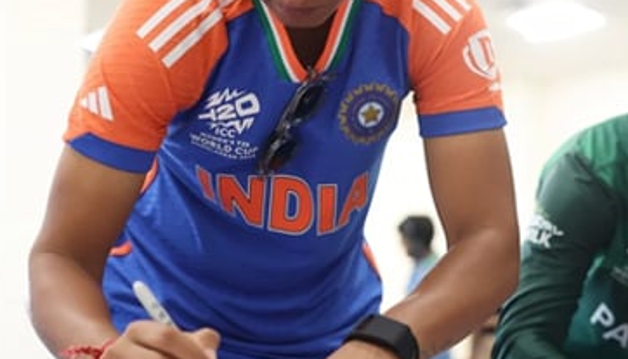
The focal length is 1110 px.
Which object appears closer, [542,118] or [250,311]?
[250,311]

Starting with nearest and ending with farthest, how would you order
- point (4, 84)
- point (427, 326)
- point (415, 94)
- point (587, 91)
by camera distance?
point (427, 326) → point (415, 94) → point (4, 84) → point (587, 91)

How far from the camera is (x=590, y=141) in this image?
1.39m

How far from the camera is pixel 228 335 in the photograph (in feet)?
3.98

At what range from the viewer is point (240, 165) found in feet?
3.70

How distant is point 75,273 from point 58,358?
8 centimetres

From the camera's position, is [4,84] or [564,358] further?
[4,84]

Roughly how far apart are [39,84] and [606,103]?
4169 millimetres

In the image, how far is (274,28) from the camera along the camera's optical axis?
108cm

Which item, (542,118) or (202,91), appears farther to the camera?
(542,118)

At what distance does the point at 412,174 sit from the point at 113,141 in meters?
7.04

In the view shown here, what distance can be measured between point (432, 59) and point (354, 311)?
32 cm

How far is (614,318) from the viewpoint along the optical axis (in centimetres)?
139

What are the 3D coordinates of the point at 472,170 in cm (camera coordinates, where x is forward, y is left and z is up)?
(108, -15, 1)

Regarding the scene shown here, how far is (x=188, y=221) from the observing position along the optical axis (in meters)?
1.18

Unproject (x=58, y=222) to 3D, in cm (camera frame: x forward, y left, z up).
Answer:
(102, 23, -4)

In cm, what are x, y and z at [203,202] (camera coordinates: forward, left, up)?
(117, 12, -2)

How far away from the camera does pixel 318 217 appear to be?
1153 mm

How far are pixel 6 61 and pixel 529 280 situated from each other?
3.92 m

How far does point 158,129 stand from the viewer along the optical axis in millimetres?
1052

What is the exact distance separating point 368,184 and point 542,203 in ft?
0.89

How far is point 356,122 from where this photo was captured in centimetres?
112

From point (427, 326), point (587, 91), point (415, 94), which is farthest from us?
point (587, 91)
